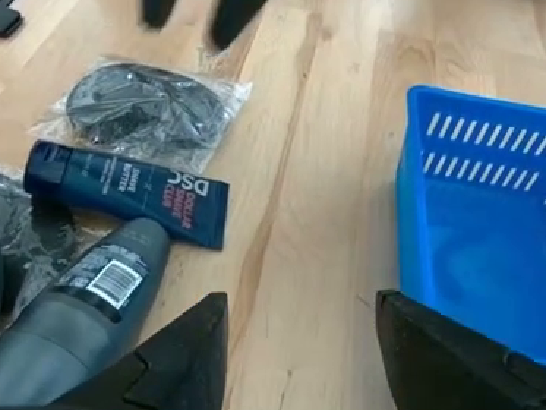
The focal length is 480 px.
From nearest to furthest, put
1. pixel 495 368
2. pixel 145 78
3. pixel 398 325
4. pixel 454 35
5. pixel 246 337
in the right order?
pixel 495 368, pixel 398 325, pixel 246 337, pixel 145 78, pixel 454 35

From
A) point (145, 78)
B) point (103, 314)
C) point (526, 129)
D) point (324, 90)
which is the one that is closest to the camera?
point (103, 314)

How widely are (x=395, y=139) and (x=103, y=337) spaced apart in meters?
0.221

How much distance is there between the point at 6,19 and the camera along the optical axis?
0.331m

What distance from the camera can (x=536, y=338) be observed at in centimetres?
23.9

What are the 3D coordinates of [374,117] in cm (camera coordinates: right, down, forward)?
(6.8, -5.9, 32.7)

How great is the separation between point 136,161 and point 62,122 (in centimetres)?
7.3

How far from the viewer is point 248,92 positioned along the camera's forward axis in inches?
12.69

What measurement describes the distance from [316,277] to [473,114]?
127 millimetres

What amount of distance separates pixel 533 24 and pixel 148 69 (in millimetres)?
340

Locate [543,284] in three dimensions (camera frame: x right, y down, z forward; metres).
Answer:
(0.147, 0.044, 0.260)

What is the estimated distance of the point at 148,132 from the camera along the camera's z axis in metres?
0.274

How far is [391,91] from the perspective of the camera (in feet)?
1.141

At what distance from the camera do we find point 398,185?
0.284m

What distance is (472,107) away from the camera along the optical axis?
0.266 m

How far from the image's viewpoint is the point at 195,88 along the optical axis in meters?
0.304

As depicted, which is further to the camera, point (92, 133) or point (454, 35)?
point (454, 35)

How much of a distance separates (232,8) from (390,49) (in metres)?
0.243

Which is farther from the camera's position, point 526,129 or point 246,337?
point 526,129

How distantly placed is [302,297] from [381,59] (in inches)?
8.53

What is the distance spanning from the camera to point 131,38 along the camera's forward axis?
0.346 m

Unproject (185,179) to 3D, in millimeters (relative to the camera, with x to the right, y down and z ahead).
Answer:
(-48, -14, 259)

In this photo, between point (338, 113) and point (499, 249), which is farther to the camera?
point (338, 113)
